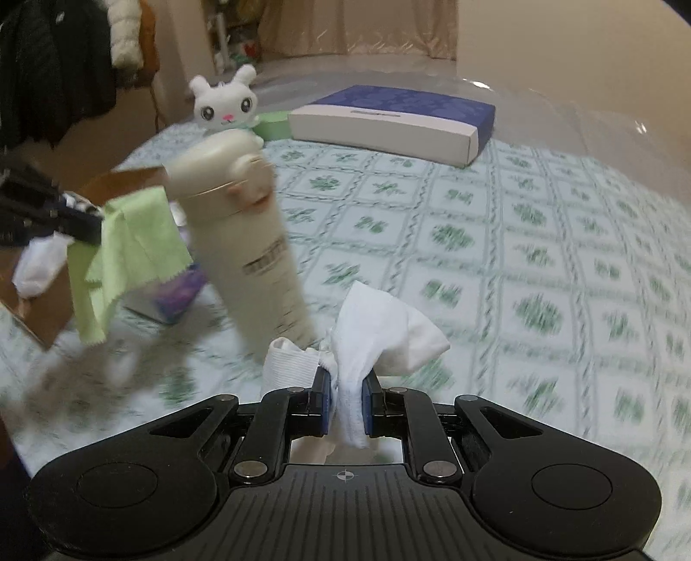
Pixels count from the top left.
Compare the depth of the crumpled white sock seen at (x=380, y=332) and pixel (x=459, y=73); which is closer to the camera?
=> the crumpled white sock seen at (x=380, y=332)
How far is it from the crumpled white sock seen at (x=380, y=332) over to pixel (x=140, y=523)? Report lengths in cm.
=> around 11.3 centimeters
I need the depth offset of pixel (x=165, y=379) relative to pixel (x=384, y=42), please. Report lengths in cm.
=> around -126.0 centimeters
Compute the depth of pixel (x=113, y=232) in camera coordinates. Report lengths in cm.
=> around 18.9 centimeters
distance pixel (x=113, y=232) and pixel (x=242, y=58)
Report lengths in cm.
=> around 211.8 centimeters
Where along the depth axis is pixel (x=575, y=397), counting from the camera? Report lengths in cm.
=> around 21.0 centimeters
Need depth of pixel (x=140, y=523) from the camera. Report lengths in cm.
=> around 3.4 centimeters
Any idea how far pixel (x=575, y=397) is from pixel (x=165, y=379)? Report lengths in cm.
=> around 36.3 centimeters
